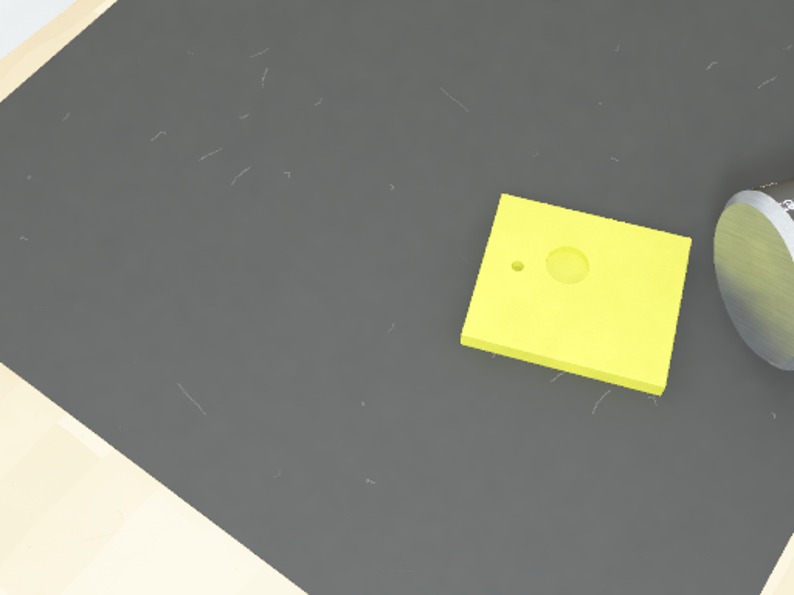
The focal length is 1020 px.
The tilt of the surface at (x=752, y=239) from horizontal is 90°.
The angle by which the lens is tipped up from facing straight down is 28°.
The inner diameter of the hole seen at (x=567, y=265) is 2 cm.
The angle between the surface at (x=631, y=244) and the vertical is 90°.
